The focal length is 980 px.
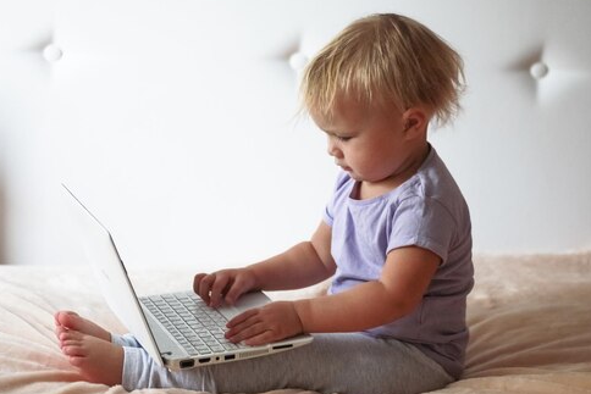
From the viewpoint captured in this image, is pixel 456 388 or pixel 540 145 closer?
pixel 456 388

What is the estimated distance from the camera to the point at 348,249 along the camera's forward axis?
1.41 meters

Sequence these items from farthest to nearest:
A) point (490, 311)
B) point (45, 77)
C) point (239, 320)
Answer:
point (45, 77) > point (490, 311) > point (239, 320)

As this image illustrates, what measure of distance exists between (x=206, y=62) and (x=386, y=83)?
728 mm

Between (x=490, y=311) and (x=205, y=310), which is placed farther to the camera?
(x=490, y=311)

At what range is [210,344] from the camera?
122 centimetres

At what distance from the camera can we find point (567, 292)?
1.72 m

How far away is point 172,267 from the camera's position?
1851 millimetres

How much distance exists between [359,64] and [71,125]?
0.85m

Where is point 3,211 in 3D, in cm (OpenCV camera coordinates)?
(-59, 3, 198)

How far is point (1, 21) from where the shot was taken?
191cm

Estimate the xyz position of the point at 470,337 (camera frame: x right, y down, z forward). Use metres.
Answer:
(0.27, 0.22, 1.52)

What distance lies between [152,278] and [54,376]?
19.9 inches

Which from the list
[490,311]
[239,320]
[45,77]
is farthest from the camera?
[45,77]

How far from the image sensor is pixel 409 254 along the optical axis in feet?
4.12

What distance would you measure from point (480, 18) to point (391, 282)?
2.89 ft

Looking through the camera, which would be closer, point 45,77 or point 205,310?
point 205,310

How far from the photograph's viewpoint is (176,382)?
1.23m

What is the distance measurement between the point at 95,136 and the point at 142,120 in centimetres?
10

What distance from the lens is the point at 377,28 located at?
134cm

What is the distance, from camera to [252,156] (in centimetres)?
198

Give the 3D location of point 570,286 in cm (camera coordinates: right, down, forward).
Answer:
(49, 16, 175)

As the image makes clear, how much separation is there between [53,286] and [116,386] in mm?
511
